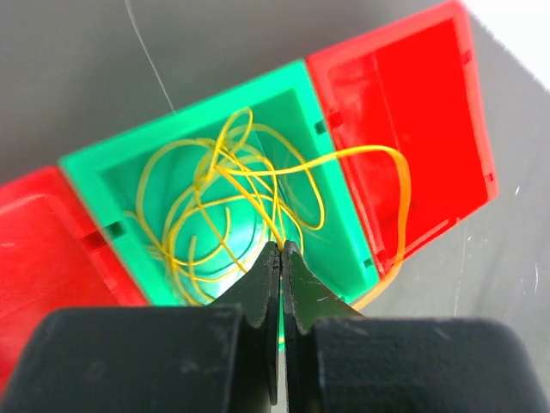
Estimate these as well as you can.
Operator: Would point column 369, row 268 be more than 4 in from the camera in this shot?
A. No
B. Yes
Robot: B
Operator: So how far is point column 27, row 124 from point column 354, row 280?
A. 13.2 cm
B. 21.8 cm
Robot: B
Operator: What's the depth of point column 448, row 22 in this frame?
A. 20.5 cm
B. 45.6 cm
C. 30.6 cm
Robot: A
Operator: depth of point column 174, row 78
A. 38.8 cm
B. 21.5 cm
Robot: B
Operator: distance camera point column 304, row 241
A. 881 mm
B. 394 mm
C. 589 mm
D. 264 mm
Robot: D
